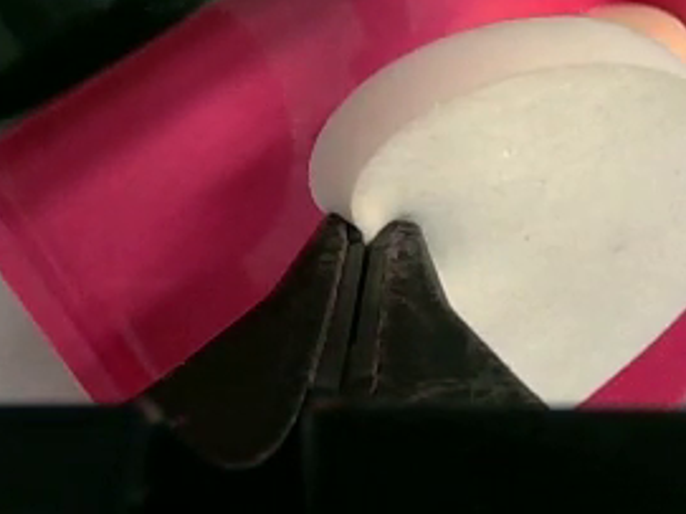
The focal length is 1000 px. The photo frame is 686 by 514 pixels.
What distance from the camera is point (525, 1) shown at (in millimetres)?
237

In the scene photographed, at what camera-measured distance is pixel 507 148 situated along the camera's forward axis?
0.451ft

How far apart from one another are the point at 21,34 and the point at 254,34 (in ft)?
0.419

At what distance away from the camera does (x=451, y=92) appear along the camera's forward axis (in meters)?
0.131

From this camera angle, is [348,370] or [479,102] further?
[479,102]

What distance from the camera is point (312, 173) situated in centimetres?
14.8

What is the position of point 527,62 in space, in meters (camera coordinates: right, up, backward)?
(0.025, 0.026, -0.131)

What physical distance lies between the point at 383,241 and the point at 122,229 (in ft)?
0.258

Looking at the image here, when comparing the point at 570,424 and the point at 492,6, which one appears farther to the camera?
the point at 492,6

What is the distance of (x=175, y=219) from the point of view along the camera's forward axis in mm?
201

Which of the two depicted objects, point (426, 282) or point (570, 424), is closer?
point (570, 424)

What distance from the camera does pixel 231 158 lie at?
8.07 inches

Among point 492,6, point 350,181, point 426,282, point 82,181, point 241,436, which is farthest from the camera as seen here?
point 492,6

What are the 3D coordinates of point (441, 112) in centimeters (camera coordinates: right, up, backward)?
(1.3, 1.9, -13.1)

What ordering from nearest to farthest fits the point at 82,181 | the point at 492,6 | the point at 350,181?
1. the point at 350,181
2. the point at 82,181
3. the point at 492,6

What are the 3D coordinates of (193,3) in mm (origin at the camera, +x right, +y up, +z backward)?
(-13, 21, -83)

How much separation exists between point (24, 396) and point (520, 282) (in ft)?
0.480

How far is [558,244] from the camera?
0.154m

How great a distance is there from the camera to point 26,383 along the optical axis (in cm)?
25.4

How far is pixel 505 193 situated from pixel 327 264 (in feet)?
0.114

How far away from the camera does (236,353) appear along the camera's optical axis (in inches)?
3.76

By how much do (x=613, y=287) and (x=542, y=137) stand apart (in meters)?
0.039
